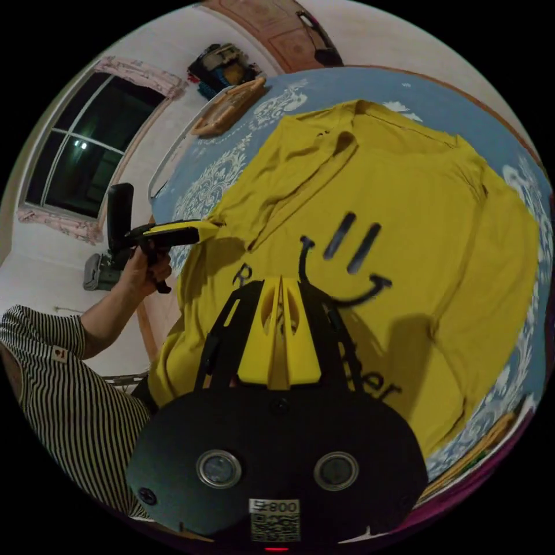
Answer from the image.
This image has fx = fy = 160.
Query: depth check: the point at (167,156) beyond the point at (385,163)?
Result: Yes.
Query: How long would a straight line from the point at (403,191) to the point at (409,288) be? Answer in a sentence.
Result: My estimate is 14.6 cm.
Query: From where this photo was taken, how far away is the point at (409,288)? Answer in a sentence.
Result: It's about 17.0 cm away.
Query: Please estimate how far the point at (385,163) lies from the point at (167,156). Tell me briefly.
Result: Estimated: 116.0 cm.
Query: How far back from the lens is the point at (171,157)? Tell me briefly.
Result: About 70.2 cm from the camera.
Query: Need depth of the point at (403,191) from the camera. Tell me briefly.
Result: Around 17.8 cm.
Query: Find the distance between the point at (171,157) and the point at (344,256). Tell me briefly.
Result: Approximately 117.9 cm.
